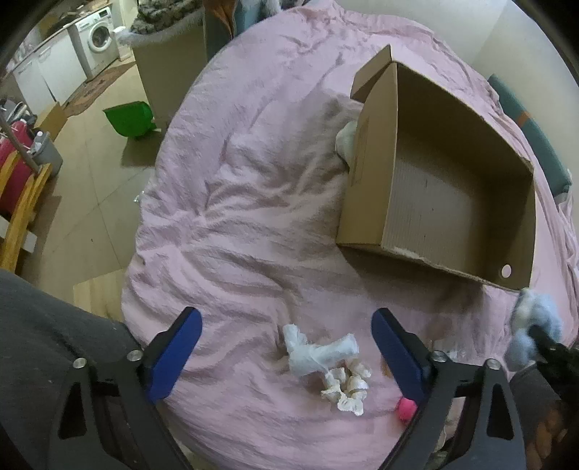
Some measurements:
- Camera-wise, the spot at pixel (186, 204) or the spot at pixel (362, 179), which is closer?
- the spot at pixel (362, 179)
- For this image, determine the depth of the spot at pixel (413, 293).
- approximately 0.225 metres
- Relative to the camera, is the spot at pixel (280, 180) nearer than the spot at pixel (169, 92)?
- yes
